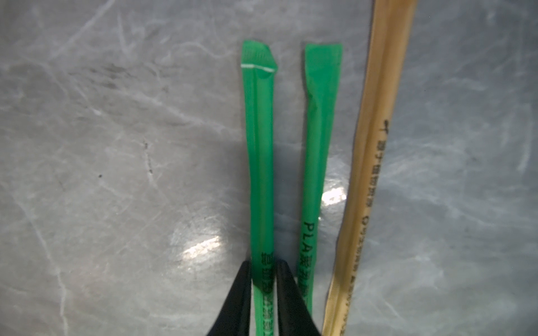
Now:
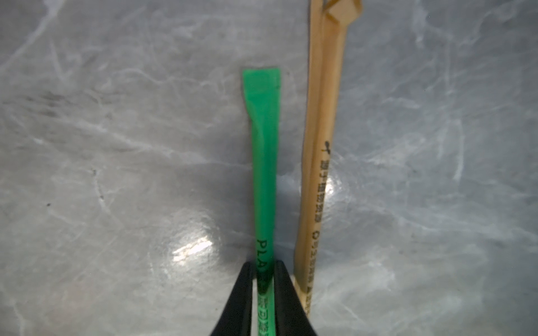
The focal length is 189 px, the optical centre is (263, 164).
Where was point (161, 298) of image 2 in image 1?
[198, 278]
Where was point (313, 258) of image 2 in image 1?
[361, 245]
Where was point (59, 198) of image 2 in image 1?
[110, 170]
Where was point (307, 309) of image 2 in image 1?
[348, 300]
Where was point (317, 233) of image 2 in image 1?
[367, 218]
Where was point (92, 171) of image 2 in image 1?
[144, 144]
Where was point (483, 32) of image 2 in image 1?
out of view
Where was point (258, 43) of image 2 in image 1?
[319, 18]
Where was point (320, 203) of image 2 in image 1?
[373, 186]
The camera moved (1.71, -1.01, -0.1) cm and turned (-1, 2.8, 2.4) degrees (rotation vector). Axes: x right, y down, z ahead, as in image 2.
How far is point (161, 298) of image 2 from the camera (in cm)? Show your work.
In image 1: (198, 278)
Lens distortion: small, but non-square pixels can throw off triangulation
Depth by eye ≈ 9.9 cm
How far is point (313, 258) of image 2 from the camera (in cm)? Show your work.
In image 1: (361, 245)
Lens distortion: small, but non-square pixels can throw off triangulation
Depth by eye ≈ 9.3 cm
